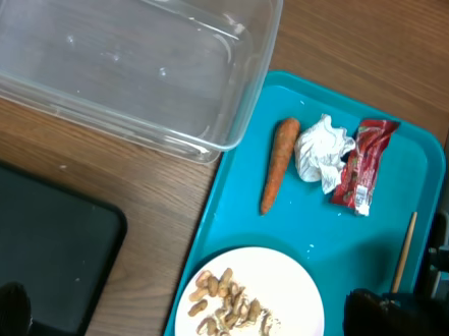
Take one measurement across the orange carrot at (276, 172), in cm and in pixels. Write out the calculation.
True size ≈ 12.1 cm
Edge pixels: (267, 212), (290, 118)
Apparent size = √((290 - 267)² + (212 - 118)²) = 97 px
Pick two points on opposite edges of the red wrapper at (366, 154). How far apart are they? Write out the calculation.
True size ≈ 12.3 cm
Edge pixels: (349, 206), (379, 120)
Apparent size = √((379 - 349)² + (206 - 120)²) = 91 px
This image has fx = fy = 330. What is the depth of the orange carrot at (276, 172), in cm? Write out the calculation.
Distance from the camera = focal length × true size / apparent size = 330 × 12.1 / 97 = 41.2 cm
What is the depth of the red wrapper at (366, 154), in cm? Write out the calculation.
Distance from the camera = focal length × true size / apparent size = 330 × 12.3 / 91 = 44.6 cm
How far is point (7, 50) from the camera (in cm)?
38.7
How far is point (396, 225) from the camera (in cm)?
45.6
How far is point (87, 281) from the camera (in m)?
0.39
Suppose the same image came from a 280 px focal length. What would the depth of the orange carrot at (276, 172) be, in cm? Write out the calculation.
Distance from the camera = focal length × true size / apparent size = 280 × 12.1 / 97 = 34.9 cm
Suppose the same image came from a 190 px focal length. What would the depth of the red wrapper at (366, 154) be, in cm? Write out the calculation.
Distance from the camera = focal length × true size / apparent size = 190 × 12.3 / 91 = 25.7 cm
